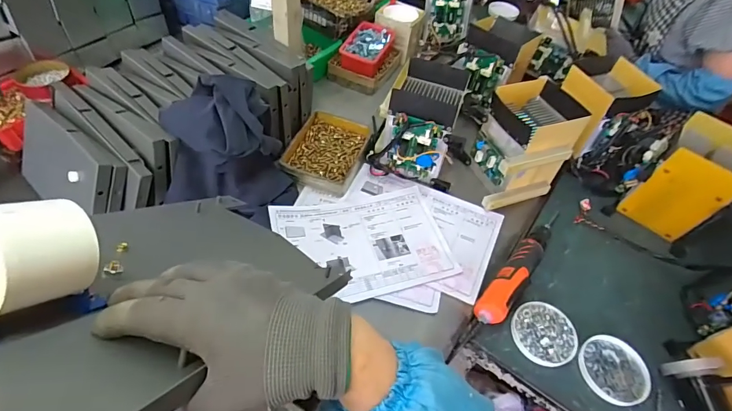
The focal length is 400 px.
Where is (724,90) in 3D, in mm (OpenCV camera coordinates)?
(1035, -333, 1161)

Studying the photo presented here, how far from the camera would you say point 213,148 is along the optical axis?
608 mm

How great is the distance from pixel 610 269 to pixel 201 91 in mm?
801

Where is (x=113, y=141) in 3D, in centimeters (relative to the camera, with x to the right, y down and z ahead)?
(-38.8, -9.8, 61.5)

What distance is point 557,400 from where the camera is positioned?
580mm

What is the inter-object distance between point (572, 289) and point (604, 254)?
0.405 feet

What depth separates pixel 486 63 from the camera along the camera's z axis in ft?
2.945

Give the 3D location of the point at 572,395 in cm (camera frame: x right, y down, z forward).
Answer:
(30.4, 28.0, 59.1)

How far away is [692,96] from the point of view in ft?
4.037

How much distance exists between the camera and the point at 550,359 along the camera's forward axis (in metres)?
0.608

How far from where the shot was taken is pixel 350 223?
0.744m

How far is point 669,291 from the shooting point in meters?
0.748

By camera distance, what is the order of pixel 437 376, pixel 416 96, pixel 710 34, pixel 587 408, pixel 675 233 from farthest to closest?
pixel 710 34
pixel 675 233
pixel 416 96
pixel 587 408
pixel 437 376

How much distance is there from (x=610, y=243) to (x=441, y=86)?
46.2 cm

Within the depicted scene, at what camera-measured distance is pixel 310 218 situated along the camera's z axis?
29.05 inches

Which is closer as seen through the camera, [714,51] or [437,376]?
[437,376]

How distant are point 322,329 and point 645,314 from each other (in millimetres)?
712

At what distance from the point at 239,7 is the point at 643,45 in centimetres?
129.3

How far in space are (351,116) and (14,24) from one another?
0.727 meters

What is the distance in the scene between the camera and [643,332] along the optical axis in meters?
0.689

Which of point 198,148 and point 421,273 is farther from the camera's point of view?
point 421,273

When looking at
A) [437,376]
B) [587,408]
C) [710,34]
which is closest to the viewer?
[437,376]

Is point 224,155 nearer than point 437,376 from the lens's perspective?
No
